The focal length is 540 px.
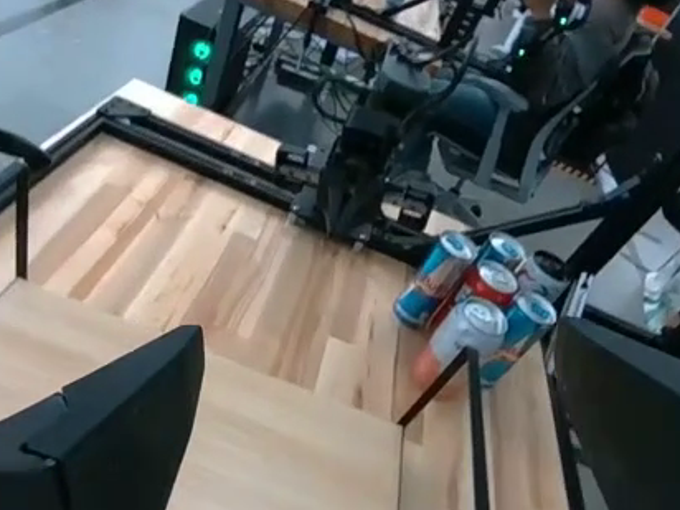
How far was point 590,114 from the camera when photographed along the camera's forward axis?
6.960ft

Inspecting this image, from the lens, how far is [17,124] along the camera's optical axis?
2.053 metres

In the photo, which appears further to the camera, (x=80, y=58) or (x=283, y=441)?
(x=80, y=58)

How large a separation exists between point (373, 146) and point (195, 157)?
0.337 m

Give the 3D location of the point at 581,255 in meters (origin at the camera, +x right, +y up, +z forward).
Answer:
(0.349, 0.000, 0.783)

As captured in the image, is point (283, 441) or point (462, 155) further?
point (462, 155)

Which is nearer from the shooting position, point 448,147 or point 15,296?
point 15,296

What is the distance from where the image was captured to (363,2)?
5.927ft

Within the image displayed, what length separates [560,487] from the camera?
62.5 cm

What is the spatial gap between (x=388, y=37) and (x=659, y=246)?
9.109ft

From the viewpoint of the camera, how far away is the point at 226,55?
1972 millimetres

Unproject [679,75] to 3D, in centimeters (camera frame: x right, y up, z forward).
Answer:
(194.9, 103.4, 311.9)

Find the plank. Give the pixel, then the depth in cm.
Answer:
(269,451), 47.4 cm

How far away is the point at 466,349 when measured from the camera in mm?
480

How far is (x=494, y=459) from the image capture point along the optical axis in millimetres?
618

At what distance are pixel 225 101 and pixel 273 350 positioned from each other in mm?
1888

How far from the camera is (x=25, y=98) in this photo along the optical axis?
219.2 centimetres

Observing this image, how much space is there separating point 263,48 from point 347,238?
2.111 meters
